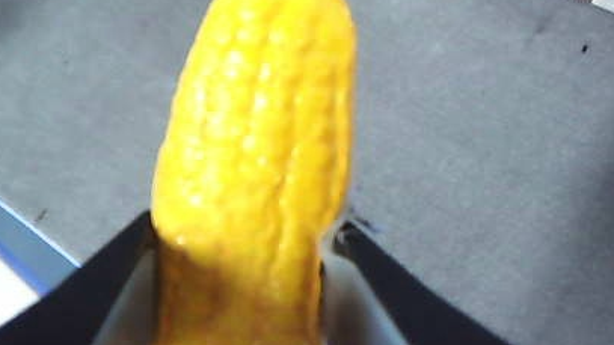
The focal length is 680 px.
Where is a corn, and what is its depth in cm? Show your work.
Pixel: (252, 160)
Edge pixels: (153, 199), (333, 222)
Span in pixels = √((333 - 153)² + (222 - 199)²) = 181 px
Real span ≈ 3.2 cm
Depth = focal length × real span / span in pixels = 680 × 3.2 / 181 = 12.0 cm
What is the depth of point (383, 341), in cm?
9.1
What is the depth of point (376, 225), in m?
0.37
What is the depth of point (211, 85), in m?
0.12
